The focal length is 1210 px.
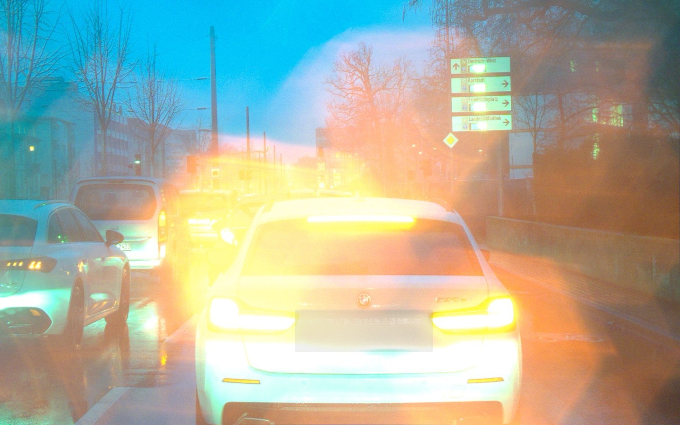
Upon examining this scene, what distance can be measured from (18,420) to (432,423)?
5476mm

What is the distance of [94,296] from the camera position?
11741 millimetres

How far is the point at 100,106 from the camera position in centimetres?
3422

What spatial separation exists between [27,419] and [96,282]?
1.31m

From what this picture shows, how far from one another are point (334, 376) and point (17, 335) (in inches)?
207

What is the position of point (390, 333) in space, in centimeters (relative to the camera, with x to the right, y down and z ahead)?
(27, 63, 616)

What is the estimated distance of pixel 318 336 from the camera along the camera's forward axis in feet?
20.0

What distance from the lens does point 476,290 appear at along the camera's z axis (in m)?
6.17

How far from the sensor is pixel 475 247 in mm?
6168

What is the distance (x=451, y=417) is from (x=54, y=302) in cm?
544

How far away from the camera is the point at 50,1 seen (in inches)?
953

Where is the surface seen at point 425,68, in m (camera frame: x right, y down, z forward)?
(2.60, -4.09, 35.88)

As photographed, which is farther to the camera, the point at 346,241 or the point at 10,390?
the point at 10,390

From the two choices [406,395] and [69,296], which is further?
[69,296]

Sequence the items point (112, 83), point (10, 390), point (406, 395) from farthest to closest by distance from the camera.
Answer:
point (112, 83) > point (10, 390) > point (406, 395)

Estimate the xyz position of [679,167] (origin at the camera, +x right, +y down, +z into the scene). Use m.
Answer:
(5.51, -0.65, 19.56)

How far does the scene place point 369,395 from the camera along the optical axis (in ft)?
20.0

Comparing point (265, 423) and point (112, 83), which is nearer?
point (265, 423)

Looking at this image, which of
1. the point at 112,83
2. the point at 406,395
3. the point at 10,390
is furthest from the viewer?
the point at 112,83

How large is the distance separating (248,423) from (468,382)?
3.69 ft

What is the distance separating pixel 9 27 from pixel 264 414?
19.2 metres

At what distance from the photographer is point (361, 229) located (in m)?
6.23

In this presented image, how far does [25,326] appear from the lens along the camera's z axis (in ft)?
34.7
